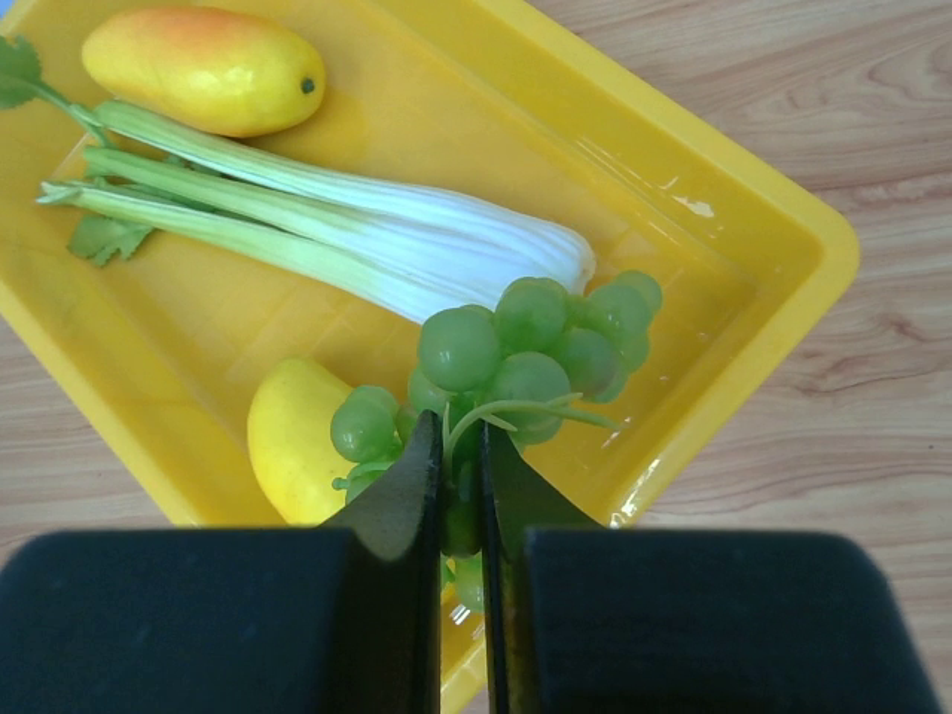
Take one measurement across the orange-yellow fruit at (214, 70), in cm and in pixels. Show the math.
True span ≈ 11.8 cm
Endpoints: (82, 44), (325, 93)
Span in the image = √((325 − 82)² + (93 − 44)²) = 248 px
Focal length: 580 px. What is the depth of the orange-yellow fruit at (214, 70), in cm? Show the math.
Depth = focal length × true span / span in the image = 580 × 11.8 / 248 = 27.6 cm
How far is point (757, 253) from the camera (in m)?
0.220
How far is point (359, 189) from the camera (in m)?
0.253
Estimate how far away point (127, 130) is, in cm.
29.9
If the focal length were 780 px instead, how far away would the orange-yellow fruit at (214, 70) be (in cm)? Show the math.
Depth = focal length × true span / span in the image = 780 × 11.8 / 248 = 37.1 cm
